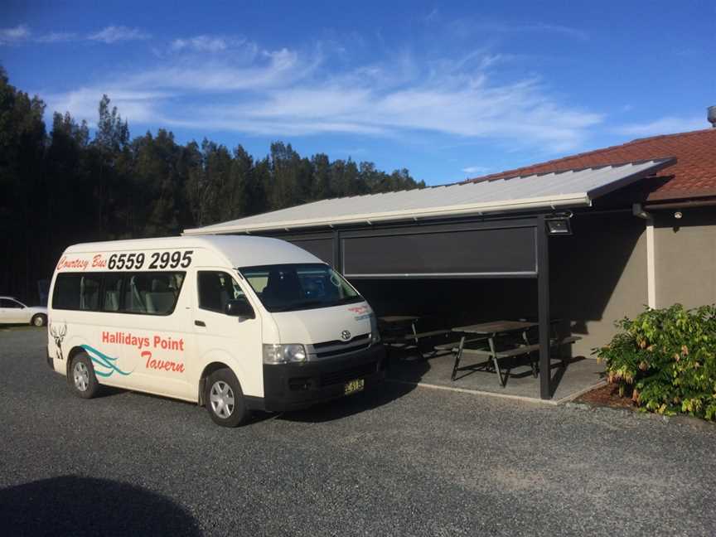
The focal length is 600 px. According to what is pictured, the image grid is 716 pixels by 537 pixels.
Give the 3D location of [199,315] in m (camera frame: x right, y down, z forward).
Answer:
(-1.92, 0.57, 7.23)

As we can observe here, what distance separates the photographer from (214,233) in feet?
42.8

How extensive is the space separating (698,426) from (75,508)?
6.11 meters

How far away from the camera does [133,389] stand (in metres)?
8.10

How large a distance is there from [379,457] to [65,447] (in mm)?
3414

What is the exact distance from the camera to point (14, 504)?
4871 millimetres

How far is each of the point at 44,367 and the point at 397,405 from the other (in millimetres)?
8068

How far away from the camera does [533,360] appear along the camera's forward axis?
9766mm

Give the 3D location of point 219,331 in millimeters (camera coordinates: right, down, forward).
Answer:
(-1623, 732, 6992)

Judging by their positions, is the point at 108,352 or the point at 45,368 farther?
the point at 45,368

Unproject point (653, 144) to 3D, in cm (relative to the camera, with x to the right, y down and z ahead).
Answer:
(689, -289, 1395)

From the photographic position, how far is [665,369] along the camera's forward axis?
6.91 metres

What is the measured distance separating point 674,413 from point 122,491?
19.1 ft

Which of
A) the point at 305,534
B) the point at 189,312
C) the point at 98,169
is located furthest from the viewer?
the point at 98,169

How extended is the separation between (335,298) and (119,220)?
2854 centimetres

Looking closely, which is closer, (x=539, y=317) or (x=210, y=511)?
(x=210, y=511)

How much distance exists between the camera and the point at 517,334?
10766 millimetres

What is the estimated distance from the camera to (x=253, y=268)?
288 inches

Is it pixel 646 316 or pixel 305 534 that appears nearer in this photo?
pixel 305 534

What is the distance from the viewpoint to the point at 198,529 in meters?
4.33

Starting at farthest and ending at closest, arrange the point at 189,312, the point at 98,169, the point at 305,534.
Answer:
the point at 98,169
the point at 189,312
the point at 305,534

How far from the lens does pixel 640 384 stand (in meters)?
7.09

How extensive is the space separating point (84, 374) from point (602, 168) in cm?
892
